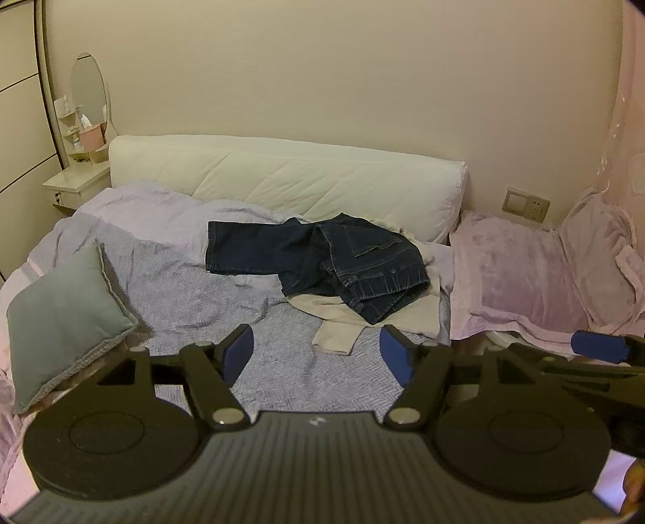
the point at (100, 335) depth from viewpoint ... 51.7 cm
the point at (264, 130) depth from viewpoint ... 97.0 cm
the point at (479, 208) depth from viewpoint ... 90.3 cm
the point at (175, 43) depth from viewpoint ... 82.9 cm
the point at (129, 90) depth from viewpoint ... 100.0 cm
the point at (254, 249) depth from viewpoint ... 73.2 cm
